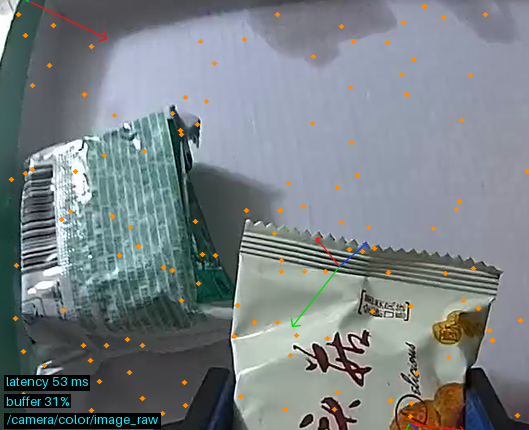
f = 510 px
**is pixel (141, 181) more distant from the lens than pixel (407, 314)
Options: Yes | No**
Yes

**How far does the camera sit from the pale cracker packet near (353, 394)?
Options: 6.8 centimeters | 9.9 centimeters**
9.9 centimeters

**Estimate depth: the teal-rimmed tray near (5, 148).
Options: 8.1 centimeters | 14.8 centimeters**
14.8 centimeters

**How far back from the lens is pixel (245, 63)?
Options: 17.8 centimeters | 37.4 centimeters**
17.8 centimeters

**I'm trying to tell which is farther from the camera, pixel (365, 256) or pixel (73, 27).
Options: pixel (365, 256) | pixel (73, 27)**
pixel (73, 27)

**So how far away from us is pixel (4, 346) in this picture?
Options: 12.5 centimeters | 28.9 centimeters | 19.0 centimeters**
12.5 centimeters

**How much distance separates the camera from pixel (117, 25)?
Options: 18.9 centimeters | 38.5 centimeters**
18.9 centimeters

